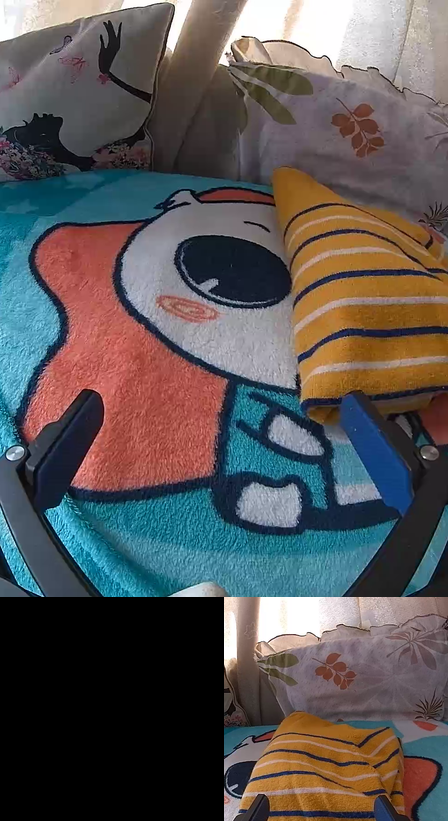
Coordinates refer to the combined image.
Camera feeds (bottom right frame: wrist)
Of the yellow garment at (321,781) and the surface at (438,688), nearest the camera position is the yellow garment at (321,781).
The image puts the surface at (357,737) at a depth of 9.8 inches.
Between the yellow garment at (321,781) and the surface at (357,737), the distance is 4.2 inches.
The surface at (366,664) is at a depth of 14.1 inches.
The distance from the camera to the surface at (427,742) is 12.7 inches.
The surface at (360,802) lies at roughly 5.2 inches from the camera.
